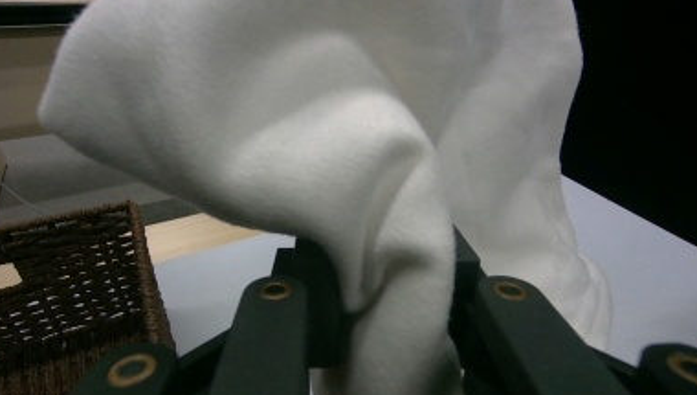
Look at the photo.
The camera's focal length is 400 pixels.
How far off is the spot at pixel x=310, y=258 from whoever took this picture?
about 3.2 inches
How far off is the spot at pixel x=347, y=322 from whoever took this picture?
about 3.3 inches
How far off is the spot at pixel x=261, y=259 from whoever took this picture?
about 16.5 inches
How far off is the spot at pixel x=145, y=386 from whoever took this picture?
about 2.1 inches
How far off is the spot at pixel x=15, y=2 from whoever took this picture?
about 45.7 inches
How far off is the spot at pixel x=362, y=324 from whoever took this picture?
about 3.1 inches
